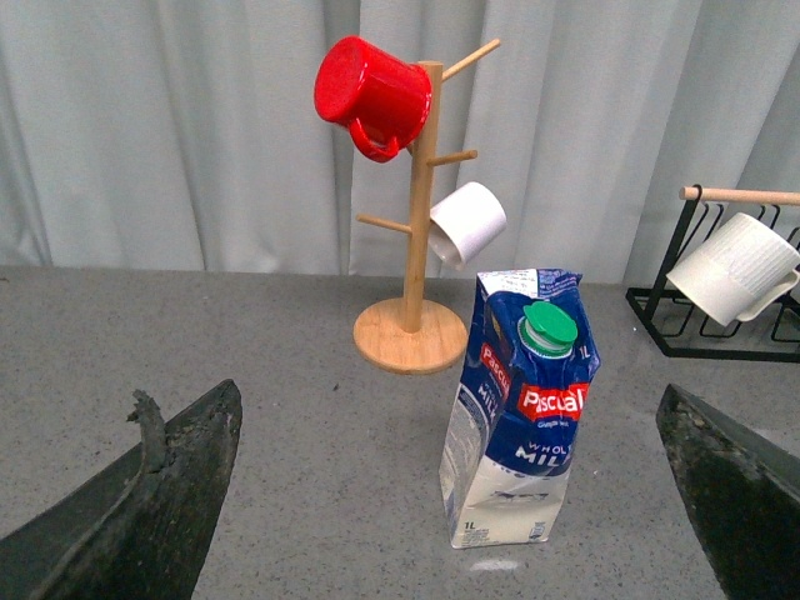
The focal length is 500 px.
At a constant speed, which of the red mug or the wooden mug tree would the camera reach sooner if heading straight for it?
the red mug

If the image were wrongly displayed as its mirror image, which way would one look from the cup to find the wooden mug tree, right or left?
right

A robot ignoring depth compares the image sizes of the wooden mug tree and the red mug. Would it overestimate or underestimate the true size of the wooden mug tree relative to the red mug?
underestimate

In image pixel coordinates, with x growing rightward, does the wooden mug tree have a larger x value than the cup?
no

